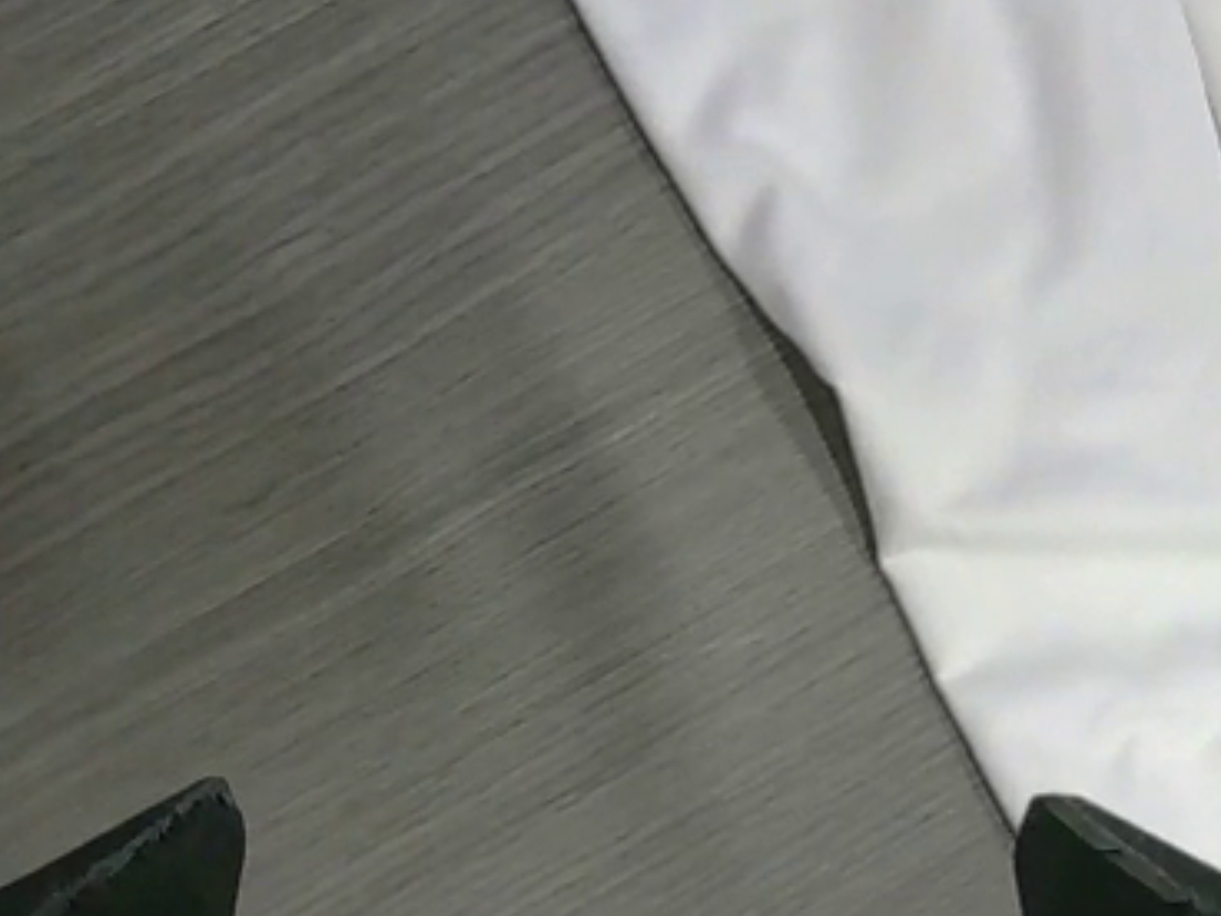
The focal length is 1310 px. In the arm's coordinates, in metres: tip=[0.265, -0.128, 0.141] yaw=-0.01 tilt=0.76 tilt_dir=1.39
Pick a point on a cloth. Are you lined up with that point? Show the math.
Cloth: pixel (1216, 224)
Where the gripper would land if lowered vertically: (547, 662)
Error right in the picture ≈ 0.140 m
Error up in the picture ≈ 0.092 m
Picture right, in the arm's axes = (cos(yaw), sin(yaw)) = (cos(-0.01), sin(-0.01)) = (1.000, -0.010)
Picture up, in the arm's axes = (-sin(yaw), cos(yaw)) = (0.010, 1.000)
Move = error right × picture right + error up × picture up = 0.140 × (1.000, -0.010) + 0.092 × (0.010, 1.000) = (0.141, 0.091) m
Goal = tip + move = (0.265, -0.128) + (0.141, 0.091) = (0.406, -0.037) m
Distance to move = √(0.141² + 0.091²) = 0.168 m
Lined up (within 0.02 m)? 0.168 ≥ 0.02, so no
